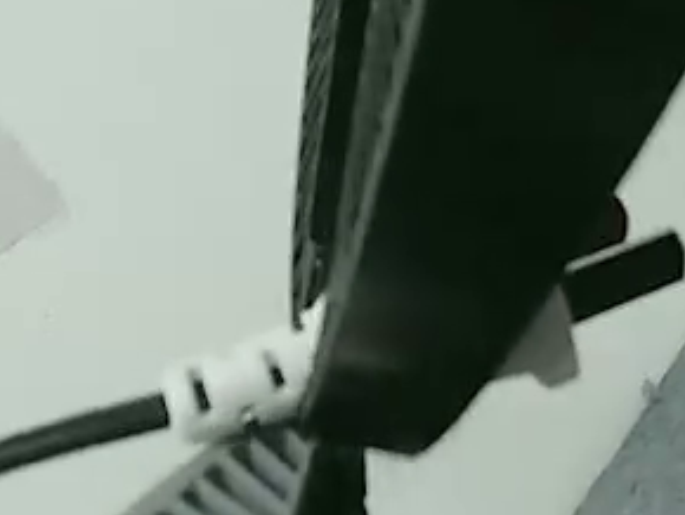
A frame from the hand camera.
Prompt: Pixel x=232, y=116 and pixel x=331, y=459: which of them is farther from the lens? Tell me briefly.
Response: From the camera's viewpoint, the farther of pixel x=232, y=116 and pixel x=331, y=459 is pixel x=232, y=116.

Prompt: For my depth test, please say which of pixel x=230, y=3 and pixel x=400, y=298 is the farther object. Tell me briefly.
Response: From the camera's viewpoint, the farther of pixel x=230, y=3 and pixel x=400, y=298 is pixel x=230, y=3.

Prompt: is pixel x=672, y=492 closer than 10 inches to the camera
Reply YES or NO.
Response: NO.

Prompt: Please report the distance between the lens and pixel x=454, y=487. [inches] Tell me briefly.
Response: The camera is separated from pixel x=454, y=487 by 24.0 inches.

